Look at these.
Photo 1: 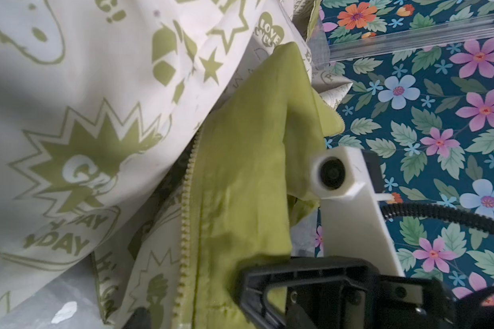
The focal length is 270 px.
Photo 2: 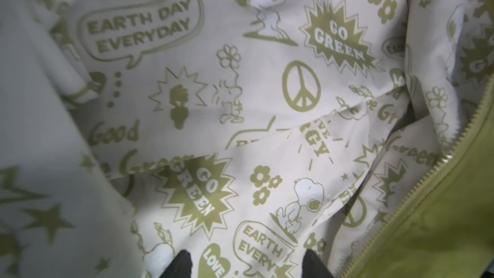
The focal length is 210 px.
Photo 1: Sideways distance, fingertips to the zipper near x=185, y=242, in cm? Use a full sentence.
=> With respect to the gripper tips, the lateral displacement of the zipper near x=185, y=242 is 1.7 cm left.
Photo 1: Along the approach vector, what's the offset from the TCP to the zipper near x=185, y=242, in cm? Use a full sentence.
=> Projected onto the approach axis, the distance from the fingertips to the zipper near x=185, y=242 comes to 3.9 cm.
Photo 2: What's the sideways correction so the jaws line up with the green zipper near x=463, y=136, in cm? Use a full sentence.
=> The sideways correction needed to align the end effector with the green zipper near x=463, y=136 is 16.9 cm right.
